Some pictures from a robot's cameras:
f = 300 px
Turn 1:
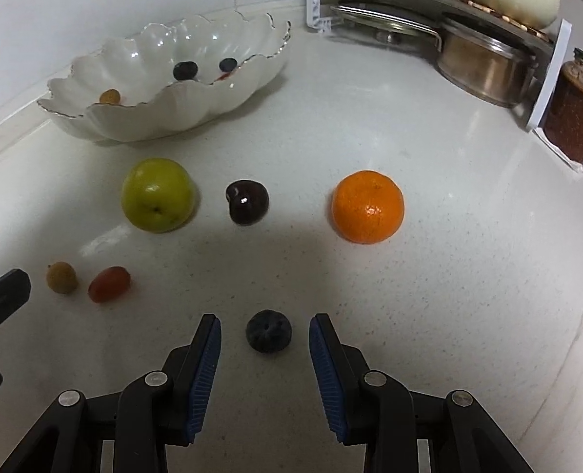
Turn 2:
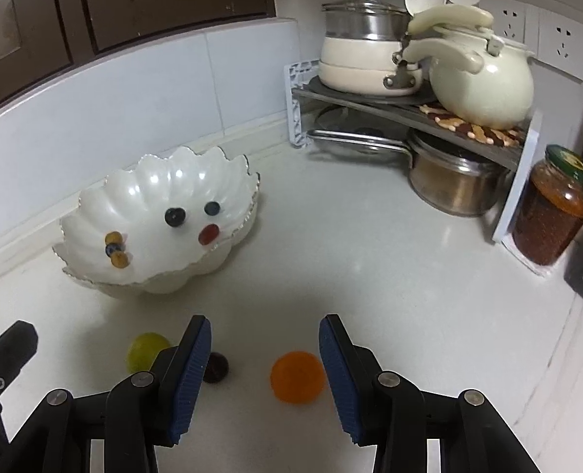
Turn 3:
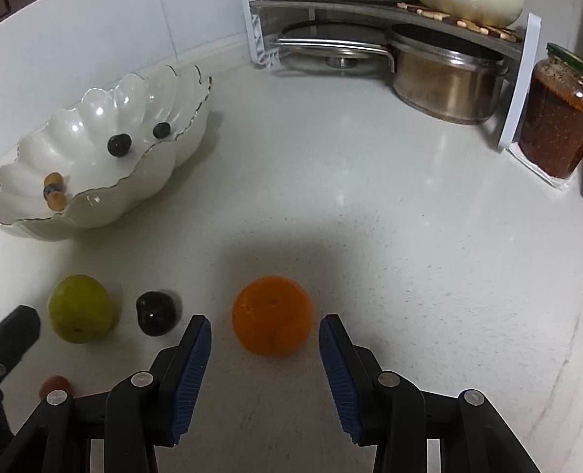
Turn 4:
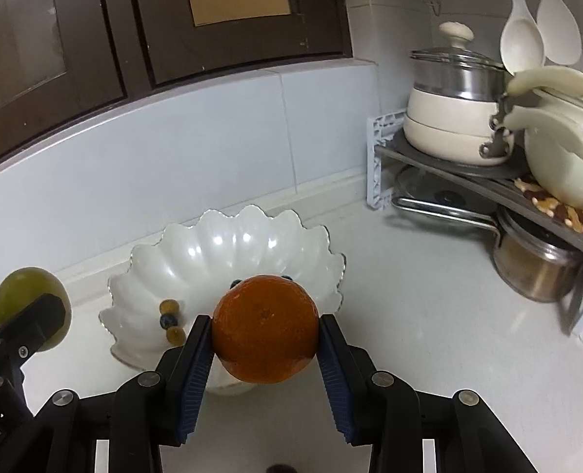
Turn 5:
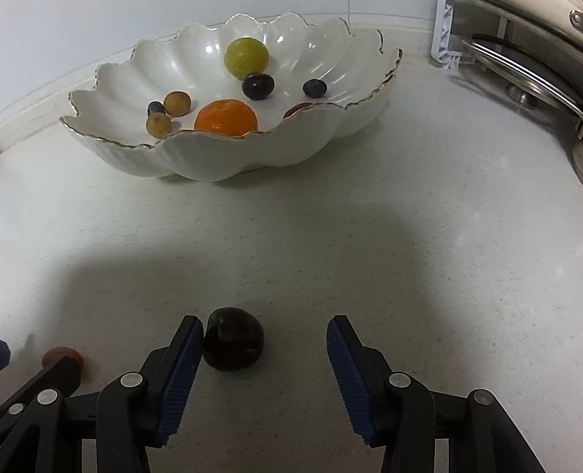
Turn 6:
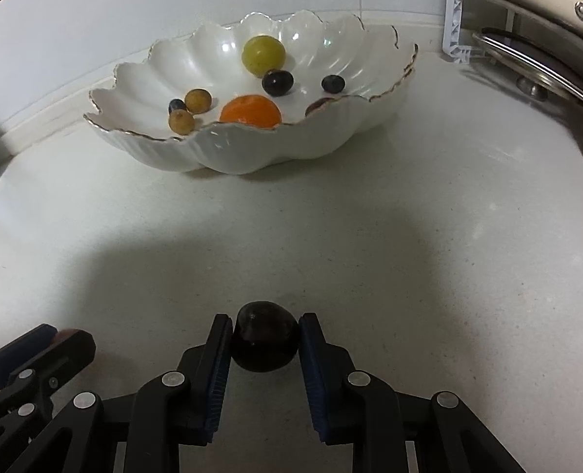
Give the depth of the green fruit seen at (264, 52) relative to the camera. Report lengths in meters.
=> I'd estimate 0.271 m.
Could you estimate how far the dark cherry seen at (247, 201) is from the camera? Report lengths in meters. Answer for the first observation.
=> Roughly 0.180 m from the viewpoint.
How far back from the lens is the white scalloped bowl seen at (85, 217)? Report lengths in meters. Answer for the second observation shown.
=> Maybe 0.368 m.
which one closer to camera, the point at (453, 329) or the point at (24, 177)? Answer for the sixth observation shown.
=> The point at (453, 329) is nearer.
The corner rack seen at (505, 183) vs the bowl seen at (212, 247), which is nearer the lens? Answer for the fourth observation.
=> The corner rack is nearer.
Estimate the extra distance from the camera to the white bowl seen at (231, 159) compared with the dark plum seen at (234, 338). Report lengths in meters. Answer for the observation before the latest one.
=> 0.035 m, approximately.
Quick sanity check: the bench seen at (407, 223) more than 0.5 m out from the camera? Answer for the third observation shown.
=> Nope.
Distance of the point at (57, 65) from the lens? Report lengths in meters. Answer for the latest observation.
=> About 0.272 m from the camera.
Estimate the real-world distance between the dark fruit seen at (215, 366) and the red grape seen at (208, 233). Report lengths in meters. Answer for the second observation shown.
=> Roughly 0.178 m in a straight line.
